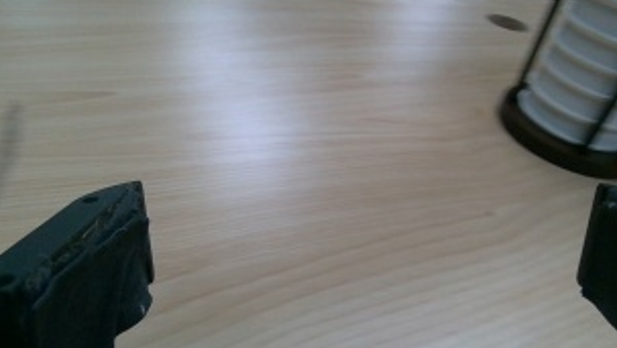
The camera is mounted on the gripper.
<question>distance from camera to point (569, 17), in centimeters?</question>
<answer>27.0 cm</answer>
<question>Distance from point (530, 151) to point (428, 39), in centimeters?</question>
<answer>17.8 cm</answer>
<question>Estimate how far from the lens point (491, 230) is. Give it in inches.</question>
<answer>9.0 in</answer>
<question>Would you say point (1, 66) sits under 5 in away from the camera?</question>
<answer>no</answer>
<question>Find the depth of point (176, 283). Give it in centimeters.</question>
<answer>17.7 cm</answer>
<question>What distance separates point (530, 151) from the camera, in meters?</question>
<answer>0.294 m</answer>
